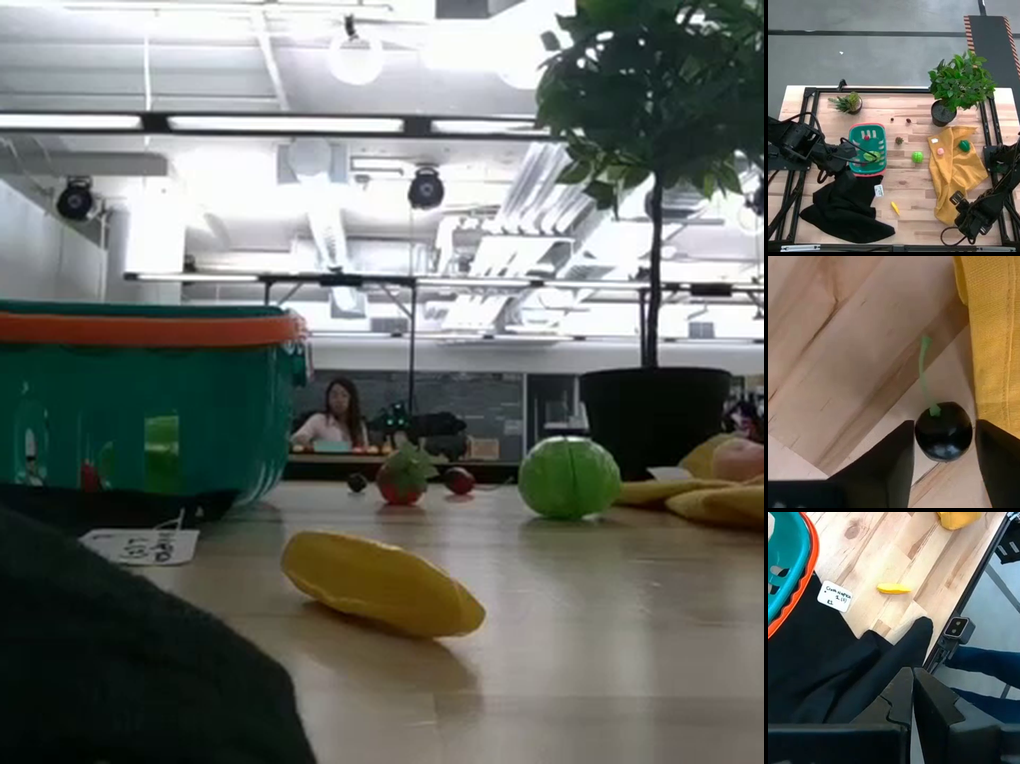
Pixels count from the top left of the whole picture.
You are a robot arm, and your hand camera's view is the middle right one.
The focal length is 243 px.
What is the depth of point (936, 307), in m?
0.103
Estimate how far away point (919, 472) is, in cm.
12.3
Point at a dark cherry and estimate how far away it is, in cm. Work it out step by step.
Pixel: (942, 433)
Opposite edges: (919, 445), (969, 420)
Apparent size = √((969 − 919)² + (445 − 420)²) = 56 px
Actual size ≈ 2.3 cm
Depth = focal length × actual size ÷ apparent size = 243 × 2.3 ÷ 56 = 10.0 cm
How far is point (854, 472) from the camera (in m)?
0.062
